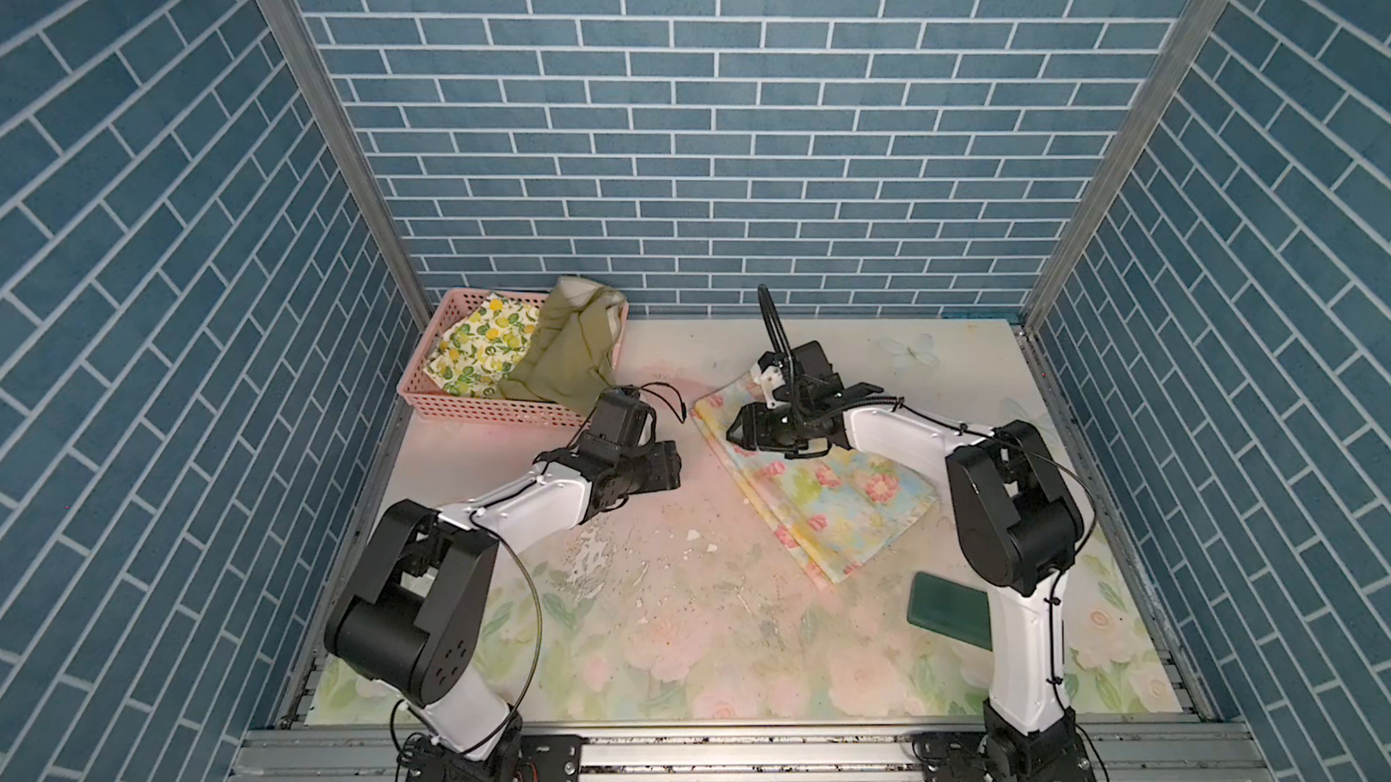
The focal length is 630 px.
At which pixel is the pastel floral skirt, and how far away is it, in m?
(840, 507), 0.966 m
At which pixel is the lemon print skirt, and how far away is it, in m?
(465, 347), 1.143 m
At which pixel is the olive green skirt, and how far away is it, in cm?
(570, 356), 107.5 cm
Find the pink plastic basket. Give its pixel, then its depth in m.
(521, 356), 1.149 m
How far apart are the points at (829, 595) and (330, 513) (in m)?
0.76
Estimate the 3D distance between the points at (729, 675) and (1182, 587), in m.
0.65
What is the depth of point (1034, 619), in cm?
58.9
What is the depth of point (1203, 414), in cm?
84.7
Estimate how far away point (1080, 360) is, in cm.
113.2
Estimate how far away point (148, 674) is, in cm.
63.8
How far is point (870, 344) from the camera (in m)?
1.21
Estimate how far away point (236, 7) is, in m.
0.78
